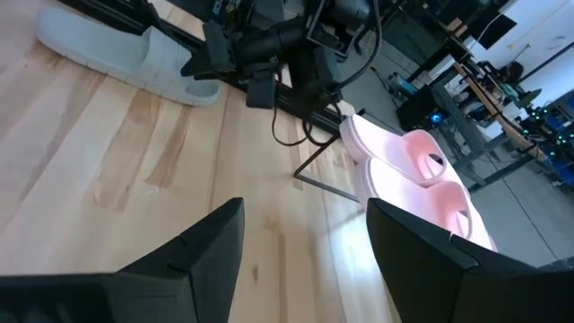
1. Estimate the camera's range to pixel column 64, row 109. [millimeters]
around 360 mm
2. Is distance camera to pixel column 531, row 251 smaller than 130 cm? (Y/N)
N
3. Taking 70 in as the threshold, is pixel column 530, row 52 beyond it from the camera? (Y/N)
Y
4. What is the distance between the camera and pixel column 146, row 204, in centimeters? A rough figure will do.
around 35 cm
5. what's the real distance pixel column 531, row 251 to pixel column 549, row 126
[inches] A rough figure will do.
around 55 in
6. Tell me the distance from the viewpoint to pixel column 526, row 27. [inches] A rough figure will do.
around 161 in
